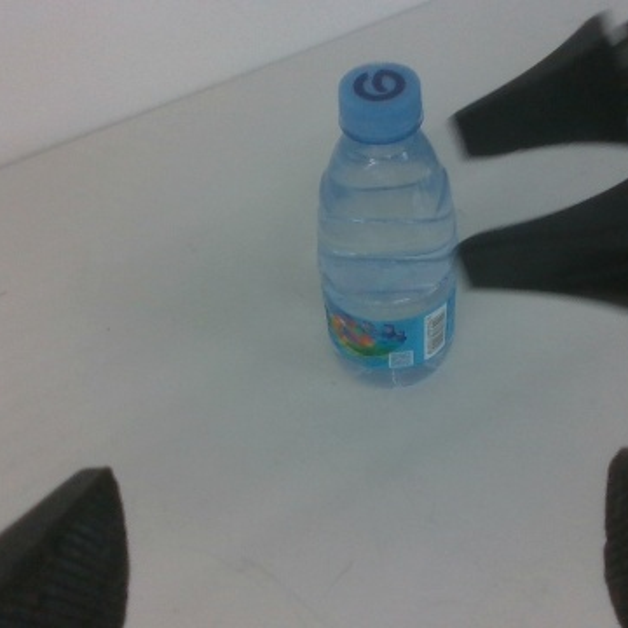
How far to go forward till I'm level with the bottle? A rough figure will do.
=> 20 cm
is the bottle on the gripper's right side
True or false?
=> true
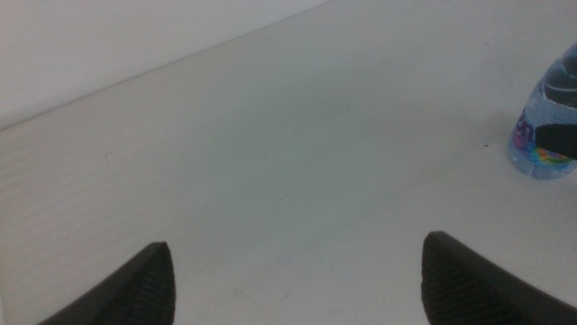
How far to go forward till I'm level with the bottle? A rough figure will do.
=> 24 cm
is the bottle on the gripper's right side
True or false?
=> true
